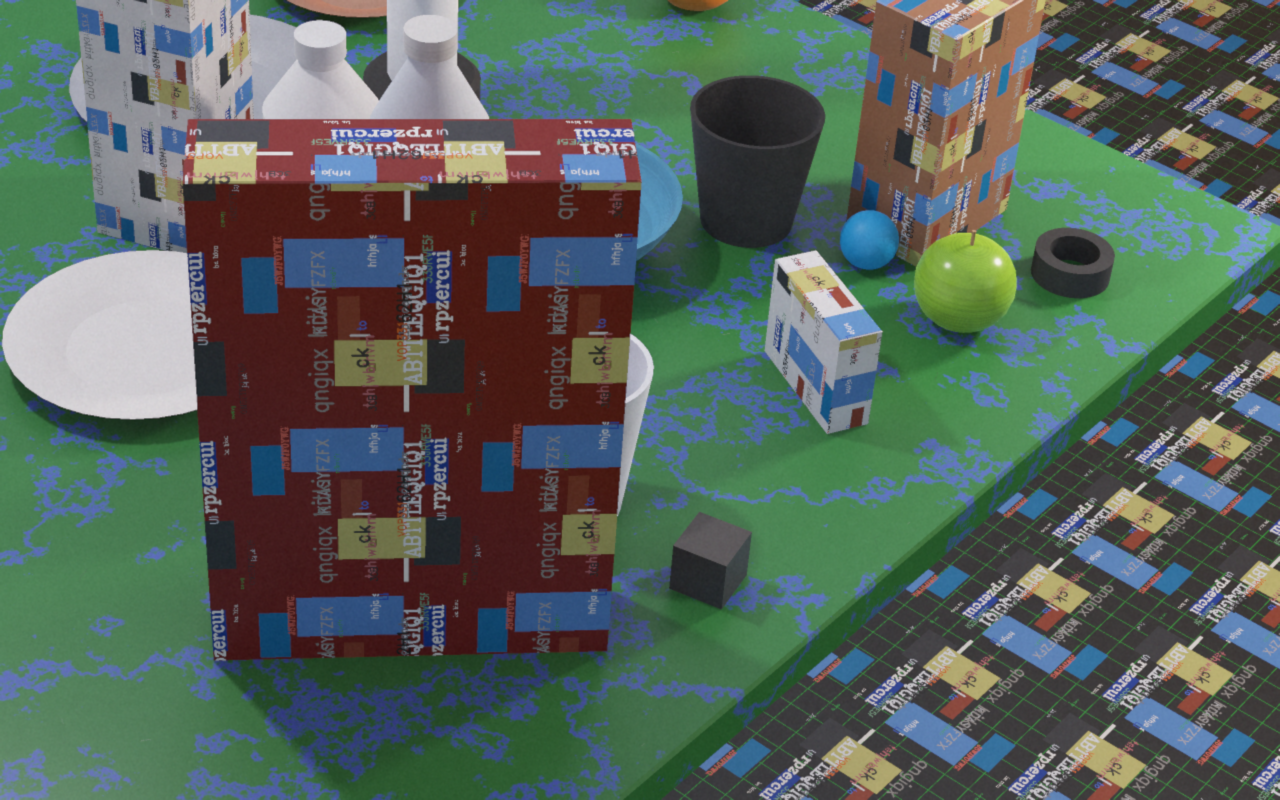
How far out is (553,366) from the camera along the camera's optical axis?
3.897ft

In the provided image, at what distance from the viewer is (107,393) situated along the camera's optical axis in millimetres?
1442

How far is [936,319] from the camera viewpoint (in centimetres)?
152.9

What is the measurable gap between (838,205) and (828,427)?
0.778ft

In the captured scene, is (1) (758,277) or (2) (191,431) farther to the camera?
(1) (758,277)

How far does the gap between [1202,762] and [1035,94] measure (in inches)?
42.27

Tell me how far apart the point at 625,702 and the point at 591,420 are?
6.44 inches

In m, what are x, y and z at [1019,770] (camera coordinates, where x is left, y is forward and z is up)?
(-0.324, 2.145, -0.317)

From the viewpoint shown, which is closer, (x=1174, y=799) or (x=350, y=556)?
(x=350, y=556)

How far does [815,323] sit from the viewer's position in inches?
56.82

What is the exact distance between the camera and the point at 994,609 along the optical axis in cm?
229.9

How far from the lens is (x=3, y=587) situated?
132.3 centimetres

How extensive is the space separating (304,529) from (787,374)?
369mm

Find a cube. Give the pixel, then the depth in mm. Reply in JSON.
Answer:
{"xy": [710, 560], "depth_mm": 1326}

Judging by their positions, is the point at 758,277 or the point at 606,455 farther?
the point at 758,277

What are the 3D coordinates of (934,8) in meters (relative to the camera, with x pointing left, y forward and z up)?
(-0.178, 1.515, 0.236)

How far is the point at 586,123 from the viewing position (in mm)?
1159

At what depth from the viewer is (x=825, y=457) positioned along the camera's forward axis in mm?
1446
